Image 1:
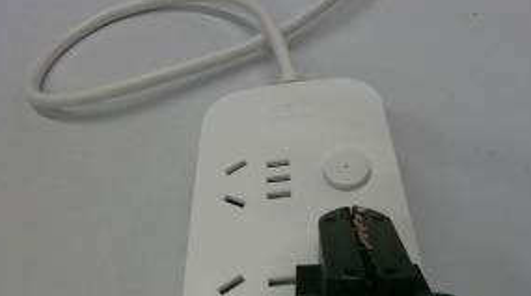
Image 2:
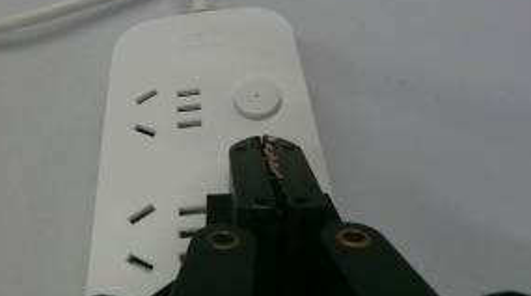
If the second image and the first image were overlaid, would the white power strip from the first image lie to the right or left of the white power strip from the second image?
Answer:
right
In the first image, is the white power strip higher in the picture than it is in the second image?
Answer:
no
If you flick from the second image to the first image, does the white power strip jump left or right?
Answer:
right
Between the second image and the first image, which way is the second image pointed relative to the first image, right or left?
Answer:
right
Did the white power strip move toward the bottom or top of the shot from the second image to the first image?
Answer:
bottom
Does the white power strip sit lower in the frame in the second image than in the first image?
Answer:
no
